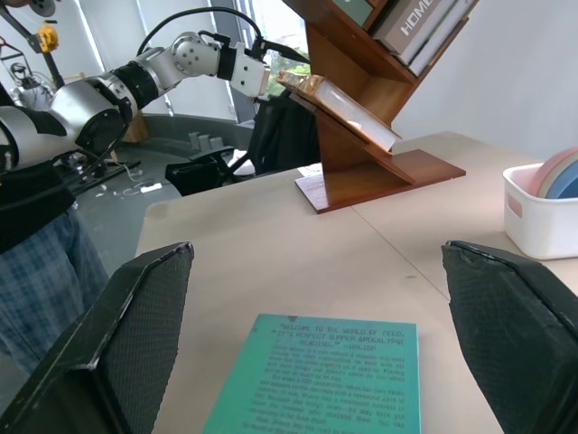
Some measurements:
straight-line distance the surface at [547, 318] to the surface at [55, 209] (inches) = 33.4
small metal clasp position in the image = No small metal clasp in this image.
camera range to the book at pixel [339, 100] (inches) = 20.8
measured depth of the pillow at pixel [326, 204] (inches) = Not in view.
